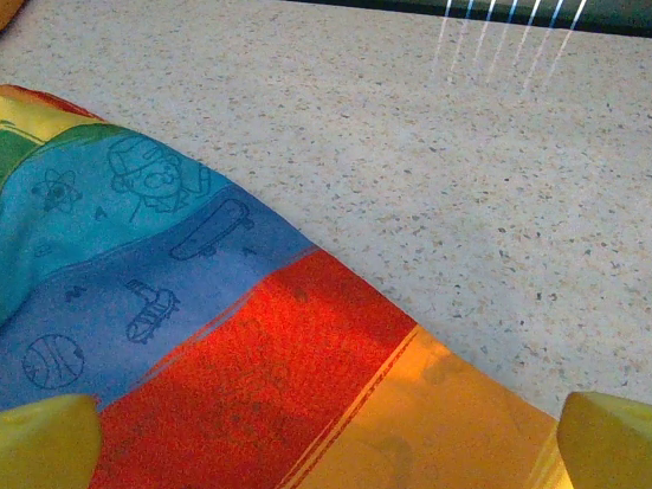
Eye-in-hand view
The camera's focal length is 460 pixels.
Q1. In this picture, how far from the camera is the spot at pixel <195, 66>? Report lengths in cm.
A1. approximately 31.9 centimeters

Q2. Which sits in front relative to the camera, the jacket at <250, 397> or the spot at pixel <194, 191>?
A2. the jacket at <250, 397>

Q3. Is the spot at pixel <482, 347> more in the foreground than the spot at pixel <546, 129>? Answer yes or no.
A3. yes

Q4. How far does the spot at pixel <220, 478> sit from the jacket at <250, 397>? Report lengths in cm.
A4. approximately 2.6 centimeters

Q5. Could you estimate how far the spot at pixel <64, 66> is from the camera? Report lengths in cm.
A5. approximately 31.2 centimeters

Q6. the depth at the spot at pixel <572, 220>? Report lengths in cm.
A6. approximately 23.7 centimeters

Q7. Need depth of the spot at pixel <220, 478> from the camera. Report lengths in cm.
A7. approximately 14.0 centimeters

